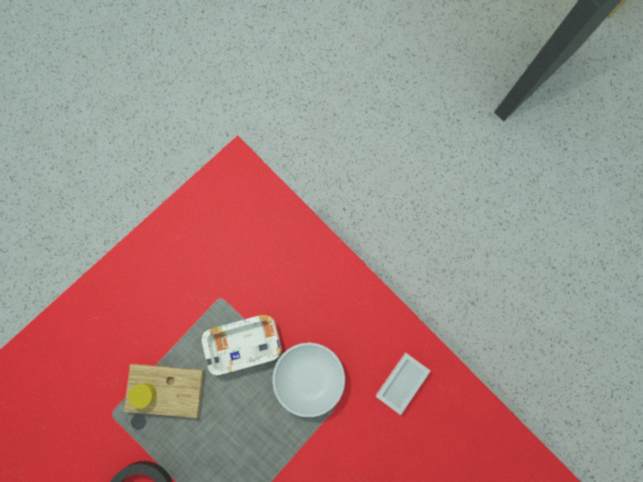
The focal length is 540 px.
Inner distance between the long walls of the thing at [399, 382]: 4 centimeters
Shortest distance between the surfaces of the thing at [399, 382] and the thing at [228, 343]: 17 centimeters
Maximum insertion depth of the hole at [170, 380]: 1 centimeter
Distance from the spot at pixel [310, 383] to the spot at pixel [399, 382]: 15 centimeters
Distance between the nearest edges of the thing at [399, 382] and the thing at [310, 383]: 6 centimeters
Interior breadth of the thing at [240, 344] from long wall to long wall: 6 centimeters
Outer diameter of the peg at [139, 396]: 4 centimeters
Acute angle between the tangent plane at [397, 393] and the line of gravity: 90°
